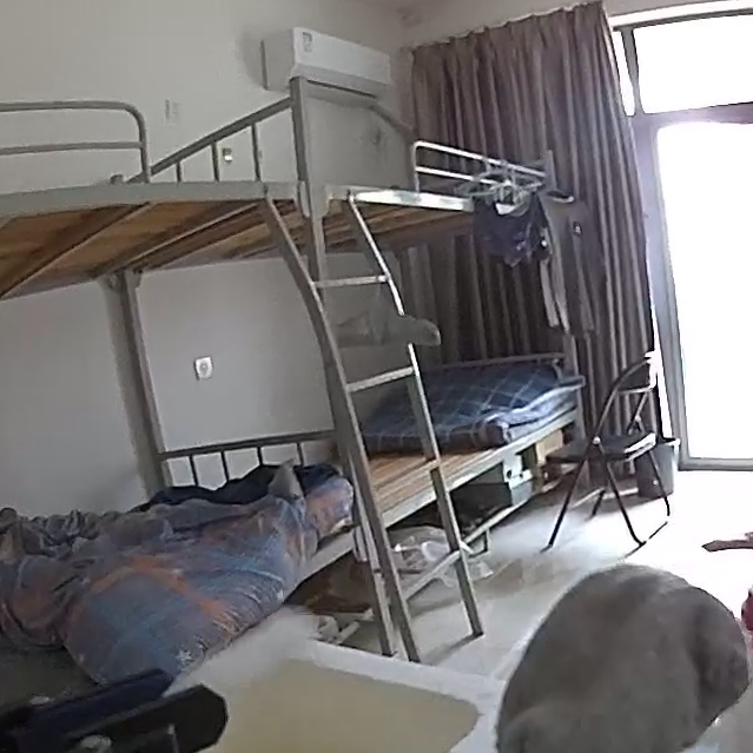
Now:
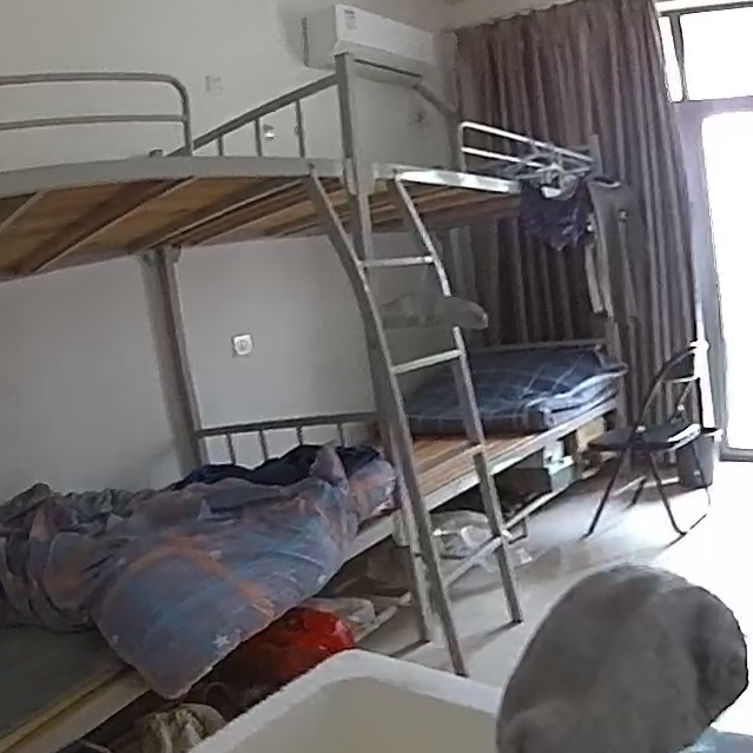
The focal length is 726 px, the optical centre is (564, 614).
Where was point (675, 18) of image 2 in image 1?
[628, 32]
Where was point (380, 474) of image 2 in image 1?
[337, 491]
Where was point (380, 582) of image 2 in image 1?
[341, 599]
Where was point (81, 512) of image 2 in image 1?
[48, 535]
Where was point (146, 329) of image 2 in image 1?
[109, 353]
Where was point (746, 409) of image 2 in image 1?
[703, 418]
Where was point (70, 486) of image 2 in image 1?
[36, 509]
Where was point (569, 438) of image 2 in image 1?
[528, 452]
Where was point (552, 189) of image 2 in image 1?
[505, 205]
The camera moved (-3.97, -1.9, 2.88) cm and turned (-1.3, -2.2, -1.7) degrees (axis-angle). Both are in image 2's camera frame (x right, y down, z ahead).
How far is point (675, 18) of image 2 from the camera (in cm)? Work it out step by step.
Match in image 1: (628, 32)
Lens distortion: too large to triangulate
Depth by eye ≈ 290.5 cm
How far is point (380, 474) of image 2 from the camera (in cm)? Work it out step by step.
Match in image 1: (337, 491)
Lens distortion: too large to triangulate
Depth by eye ≈ 200.4 cm
